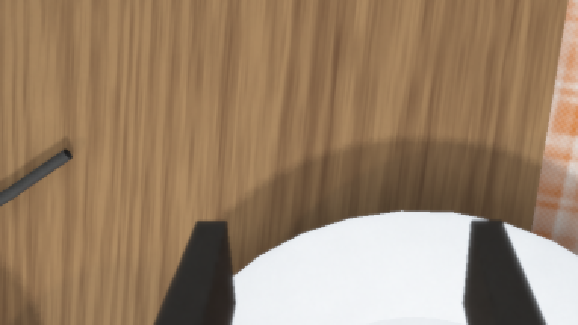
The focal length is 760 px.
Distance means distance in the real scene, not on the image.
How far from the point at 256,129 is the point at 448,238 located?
7.1 cm

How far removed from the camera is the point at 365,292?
0.245 meters

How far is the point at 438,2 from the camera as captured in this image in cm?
23.5

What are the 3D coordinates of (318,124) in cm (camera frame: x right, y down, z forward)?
(1.0, -1.2, 24.6)

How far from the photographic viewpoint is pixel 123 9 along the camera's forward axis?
0.247m

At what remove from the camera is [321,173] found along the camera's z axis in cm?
24.9

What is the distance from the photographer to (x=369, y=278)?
242 millimetres

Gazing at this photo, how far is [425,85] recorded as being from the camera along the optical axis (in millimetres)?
240

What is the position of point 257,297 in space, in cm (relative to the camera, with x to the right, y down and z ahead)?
(-1.0, 4.4, 24.4)

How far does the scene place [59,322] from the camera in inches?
10.64

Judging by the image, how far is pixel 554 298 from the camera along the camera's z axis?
0.234 meters

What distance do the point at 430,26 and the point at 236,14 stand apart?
62 mm

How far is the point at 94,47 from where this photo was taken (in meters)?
0.251

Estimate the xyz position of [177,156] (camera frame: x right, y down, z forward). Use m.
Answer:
(-0.037, -0.002, 0.254)
